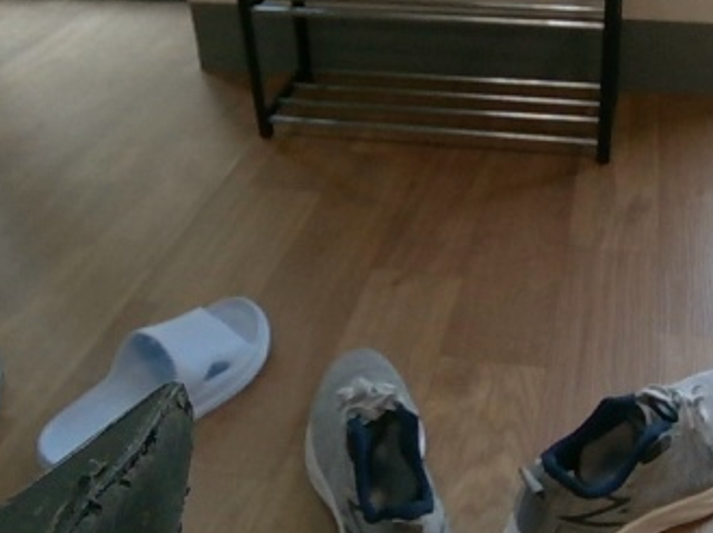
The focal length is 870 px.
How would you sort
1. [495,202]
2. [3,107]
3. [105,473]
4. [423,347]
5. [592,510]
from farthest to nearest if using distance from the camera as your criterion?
[3,107] → [495,202] → [423,347] → [592,510] → [105,473]

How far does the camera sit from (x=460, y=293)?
3.064 ft

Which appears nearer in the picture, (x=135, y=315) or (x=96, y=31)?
(x=135, y=315)

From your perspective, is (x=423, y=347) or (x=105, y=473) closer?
(x=105, y=473)

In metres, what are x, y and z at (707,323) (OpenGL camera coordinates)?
(0.362, -0.061, -0.857)

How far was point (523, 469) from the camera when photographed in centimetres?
68.2

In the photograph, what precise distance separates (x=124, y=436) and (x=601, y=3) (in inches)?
47.30

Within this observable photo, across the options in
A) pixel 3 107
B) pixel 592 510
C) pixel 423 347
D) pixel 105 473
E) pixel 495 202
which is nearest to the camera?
pixel 105 473

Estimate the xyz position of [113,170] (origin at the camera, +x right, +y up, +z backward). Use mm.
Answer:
(-323, 131, -1215)

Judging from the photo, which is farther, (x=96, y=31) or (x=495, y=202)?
(x=96, y=31)

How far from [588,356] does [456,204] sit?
0.313 metres

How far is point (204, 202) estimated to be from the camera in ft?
3.692

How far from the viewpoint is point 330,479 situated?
680 millimetres

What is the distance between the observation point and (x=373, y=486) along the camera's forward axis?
592 millimetres

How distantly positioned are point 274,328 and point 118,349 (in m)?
0.154

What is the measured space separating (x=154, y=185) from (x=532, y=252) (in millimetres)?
506

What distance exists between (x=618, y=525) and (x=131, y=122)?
0.977 metres

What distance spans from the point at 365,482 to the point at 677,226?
59.6cm

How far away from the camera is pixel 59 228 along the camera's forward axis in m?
1.101

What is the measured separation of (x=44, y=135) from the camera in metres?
1.313

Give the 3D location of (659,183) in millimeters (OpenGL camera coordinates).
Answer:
(396, 108, -1086)

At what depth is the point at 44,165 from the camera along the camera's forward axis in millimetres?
1232

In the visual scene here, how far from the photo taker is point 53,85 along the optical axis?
1459mm
